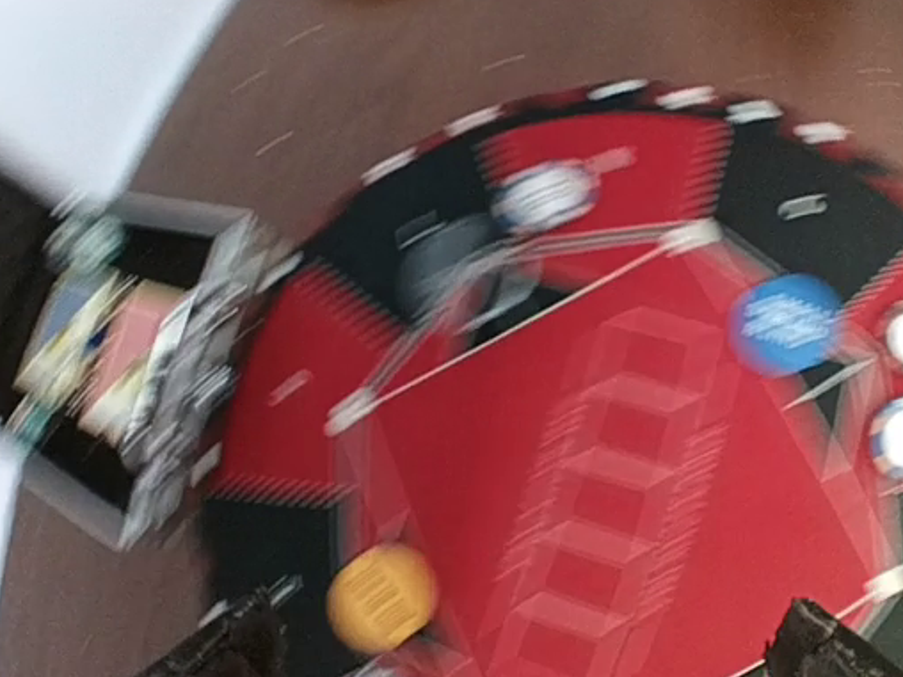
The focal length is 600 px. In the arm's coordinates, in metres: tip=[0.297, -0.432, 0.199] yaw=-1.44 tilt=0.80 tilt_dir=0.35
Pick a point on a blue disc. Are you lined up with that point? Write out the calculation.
Blue disc: at (784, 322)
Going straight down, the gripper lands at: (611, 580)
Offset right in the image ≈ 0.091 m
Offset up in the image ≈ 0.119 m
Image right, in the arm's axes = (cos(yaw), sin(yaw)) = (cos(-1.44), sin(-1.44)) = (0.130, -0.991)
Image up, in the arm's axes = (-sin(yaw), cos(yaw)) = (0.991, 0.130)
Move = offset right × image right + offset up × image up = 0.091 × (0.130, -0.991) + 0.119 × (0.991, 0.130) = (0.130, -0.075) m
Target = tip + move = (0.297, -0.432) + (0.130, -0.075) = (0.427, -0.507) m
Length of the move = √(0.130² + (-0.075)²) = 0.150 m
Lined up (within 0.02 m)? 0.150 ≥ 0.02, so no
